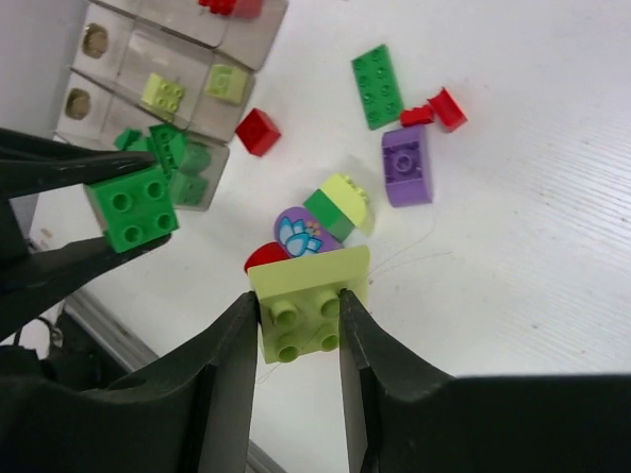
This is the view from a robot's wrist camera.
**Question:** The purple brick at [408, 164] — depth?
**Answer:** roughly 33.2 cm

**Question:** What margin of depth does the container at [148, 36] have over the red square at [258, 132]?
**Answer:** roughly 11.1 cm

**Question:** Calculate the distance from the purple brick at [408, 164] to the flat green plate at [377, 86].
**Answer:** roughly 7.3 cm

**Question:** How much more distant than the flat green plate at [377, 86] is the point at [193, 14]?
**Answer:** roughly 12.2 cm

**Question:** Seen from the camera, which is farther off, the point at [155, 68] or the point at [578, 283]?
**Answer:** the point at [155, 68]

**Question:** From this vantage point, how far off is the point at [103, 265]?
**Answer:** roughly 19.2 cm

**Question:** What's the length of the vector from the container at [148, 36] to the red square at [258, 132]?
**Answer:** roughly 23.4 cm

**Question:** depth check: the point at [100, 359] vs the point at [459, 30], which is farther
**Answer:** the point at [100, 359]

